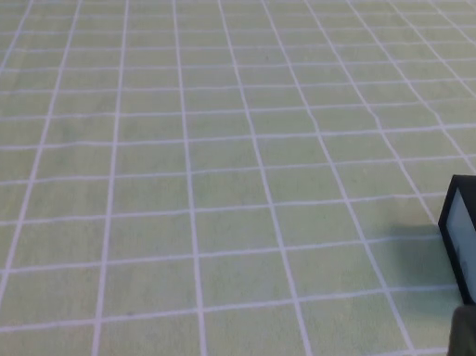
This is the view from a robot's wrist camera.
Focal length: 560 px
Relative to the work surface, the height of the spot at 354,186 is 0.0 centimeters.
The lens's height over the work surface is 21.4 centimeters.
